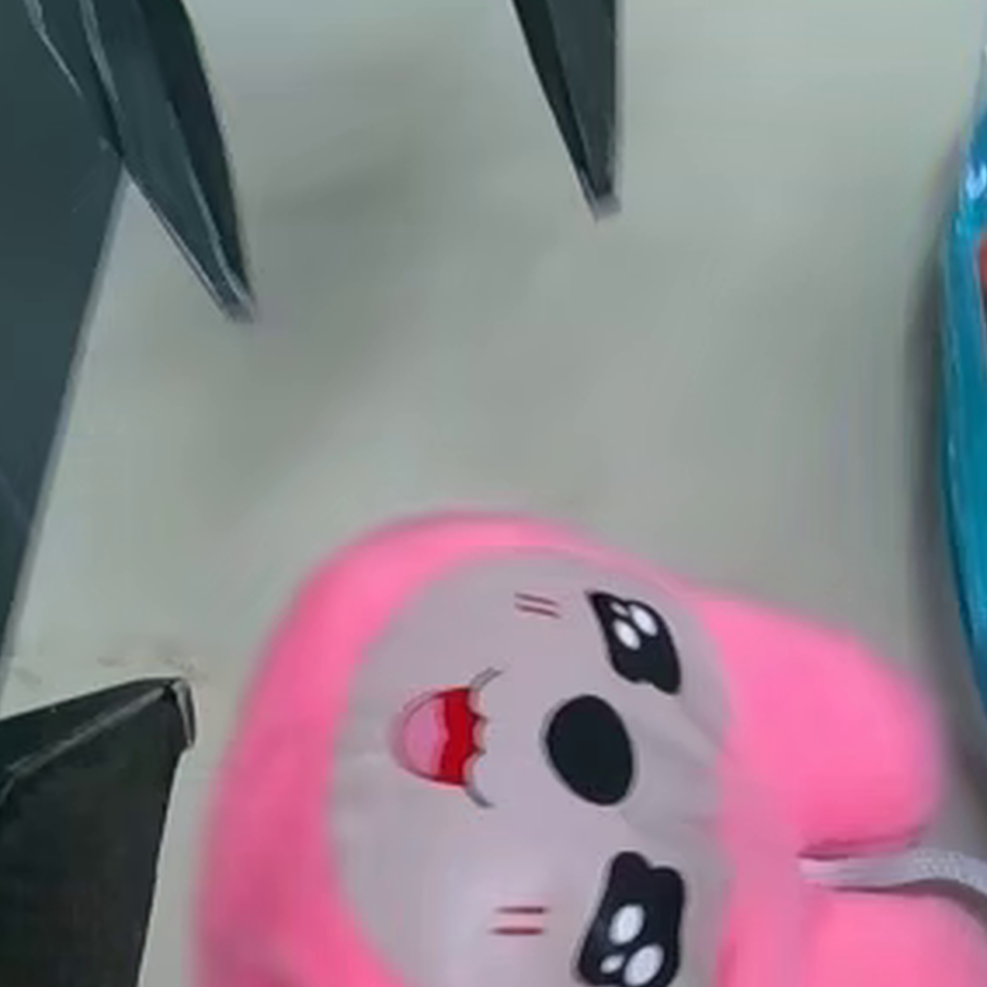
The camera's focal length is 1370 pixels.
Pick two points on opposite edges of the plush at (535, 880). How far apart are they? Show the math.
Real span ≈ 9.5 cm
Endpoints: (195, 976), (935, 769)
Apparent span = sqrt((935 - 195)^2 + (976 - 769)^2) = 768 px
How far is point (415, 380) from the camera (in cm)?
27.6
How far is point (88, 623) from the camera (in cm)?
24.1
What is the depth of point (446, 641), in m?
0.15
